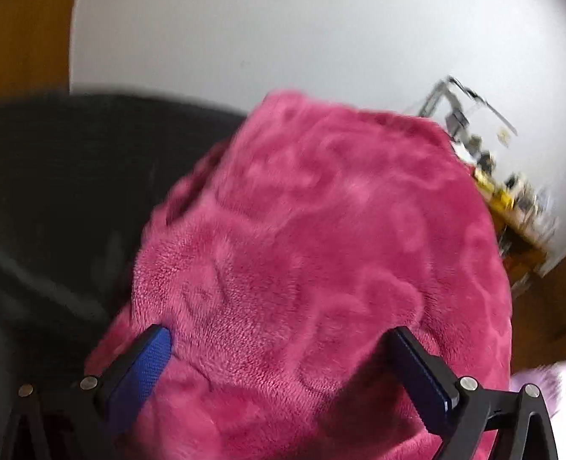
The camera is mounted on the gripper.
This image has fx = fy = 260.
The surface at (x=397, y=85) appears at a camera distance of 120.5 cm.
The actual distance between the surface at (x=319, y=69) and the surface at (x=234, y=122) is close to 111.7 cm.
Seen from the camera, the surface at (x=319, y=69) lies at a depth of 117.8 cm.
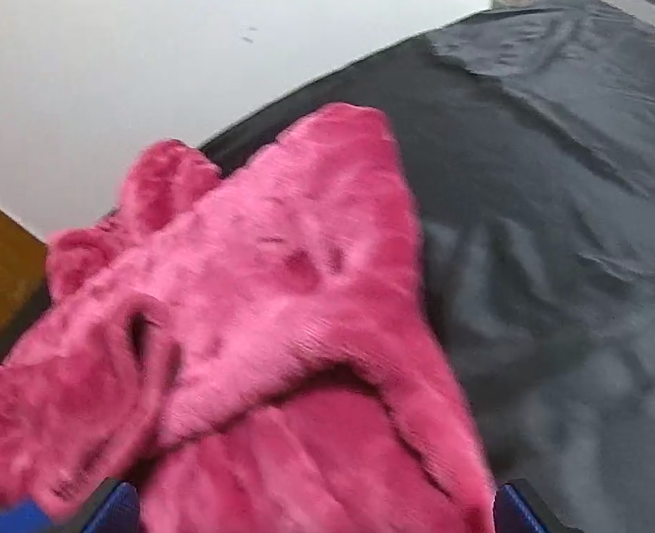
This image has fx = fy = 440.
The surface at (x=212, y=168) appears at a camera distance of 36.8 cm.
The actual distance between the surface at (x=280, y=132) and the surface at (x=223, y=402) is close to 26.9 cm.
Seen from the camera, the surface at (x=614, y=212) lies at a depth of 18.9 cm.
